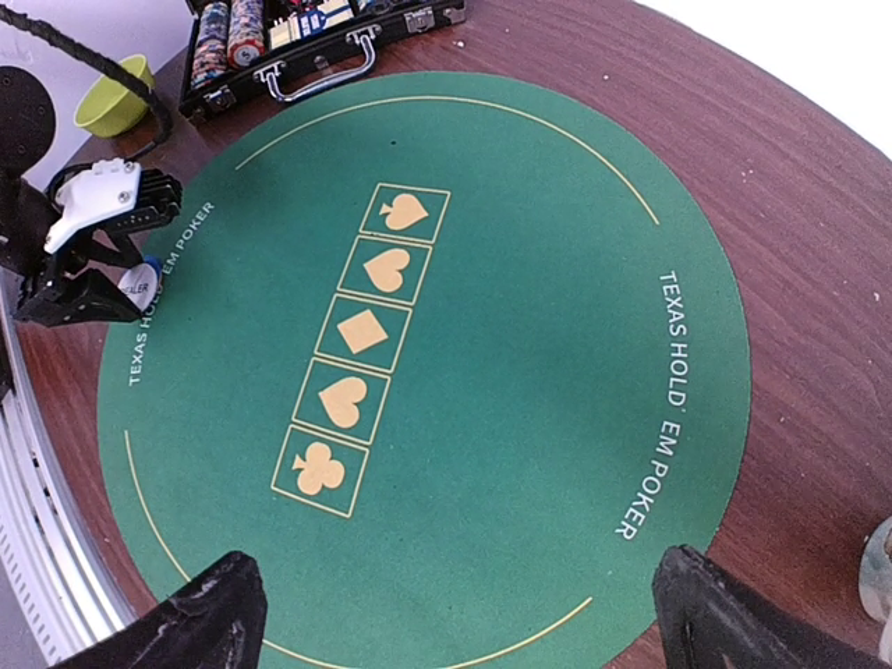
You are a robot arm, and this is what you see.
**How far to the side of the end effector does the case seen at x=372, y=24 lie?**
3.0 in left

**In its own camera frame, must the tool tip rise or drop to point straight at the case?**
Up

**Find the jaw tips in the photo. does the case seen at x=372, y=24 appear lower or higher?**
Higher

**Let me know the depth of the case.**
14.5 in

